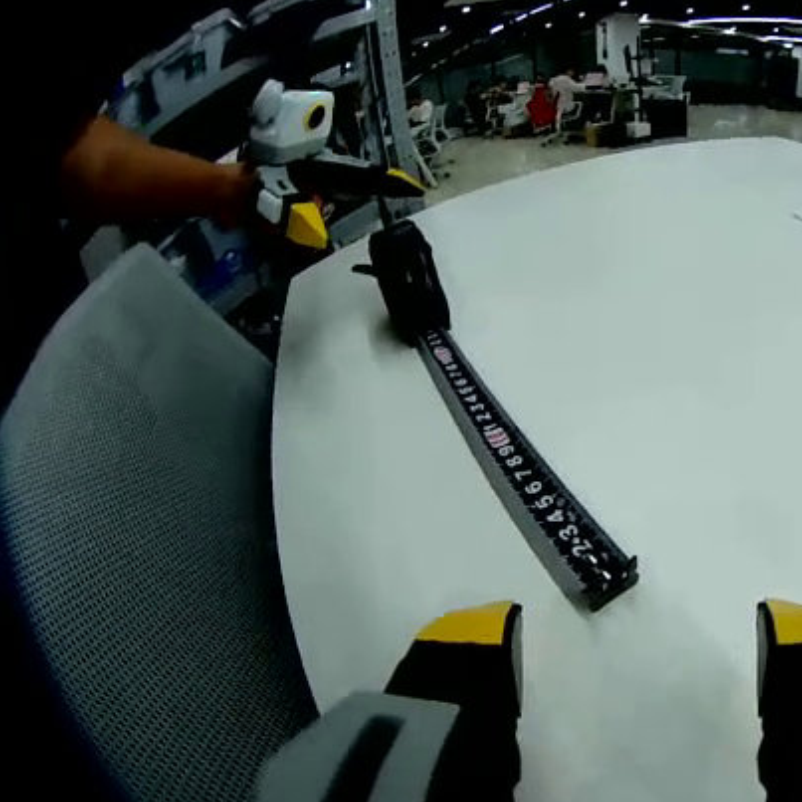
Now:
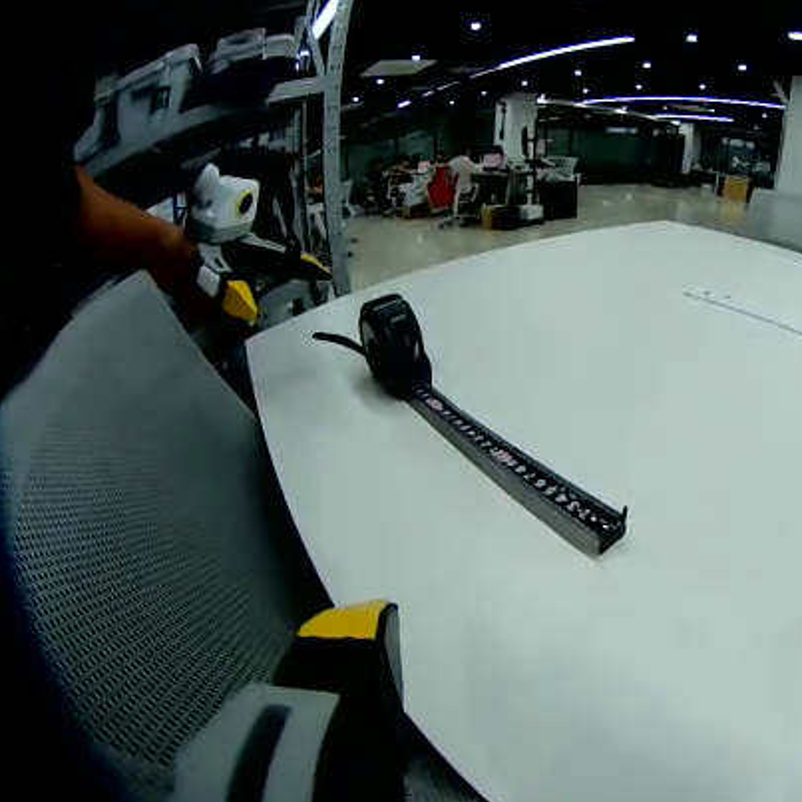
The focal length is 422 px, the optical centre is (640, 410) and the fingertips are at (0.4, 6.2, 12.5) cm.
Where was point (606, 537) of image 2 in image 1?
[605, 590]
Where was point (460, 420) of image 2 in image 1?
[465, 379]
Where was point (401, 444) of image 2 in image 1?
[402, 405]
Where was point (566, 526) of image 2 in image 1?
[554, 562]
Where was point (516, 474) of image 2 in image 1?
[506, 469]
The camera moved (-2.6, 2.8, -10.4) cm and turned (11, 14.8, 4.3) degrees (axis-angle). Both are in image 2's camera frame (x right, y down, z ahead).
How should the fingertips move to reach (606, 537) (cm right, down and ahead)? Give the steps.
Match in image 1: (605, 590)
Lens distortion: small
Corrected for the turn = (605, 590) rotated by (-11, -14.8, -4.3) degrees = (499, 717)
Shift in y = 717 − 537 = 180 px
Pixels from centre = 717 − 410 = 307 px
Depth = (focal length × move down − pixels from centre × move ahead) ÷ shift = (422 × 2.8 − 307 × (-10.4)) ÷ 180 = (1181.6 − (-3192.8)) ÷ 180 = 4374.4 ÷ 180 = 24.3 cm
Right of the camera ≈ -2.0 cm
Down from the camera ≈ 7.6 cm
From the fingertips = (right, down, depth) − fingertips = (-2.0, 7.6, 24.3) − (0.4, 6.2, 12.5) = (-2.4, 1.4, 11.8) cm
If I closed now, would that point be between the fingertips? no
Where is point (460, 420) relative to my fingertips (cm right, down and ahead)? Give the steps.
Match in image 1: (465, 379)
Lens distortion: small
Corrected for the turn = (465, 379) rotated by (-11, -14.8, -4.3) degrees = (317, 482)
Shift in x = 317 − 460 = -143 px
Pixels from centre = 317 − 640 = -323 px
Depth = (focal length × move right − pixels from centre × move ahead) ÷ shift = (422 × (-2.6) − (-323) × (-10.4)) ÷ (-143) = (-1097.2 − 3359.2) ÷ (-143) = -4456.4 ÷ (-143) = 31.2 cm
Right of the camera ≈ -14.2 cm
Down from the camera ≈ 0.8 cm
From the fingertips = (right, down, depth) − fingertips = (-14.2, 0.8, 31.2) − (0.4, 6.2, 12.5) = (-14.6, -5.4, 18.7) cm
If I closed now, would that point be between the fingertips? no
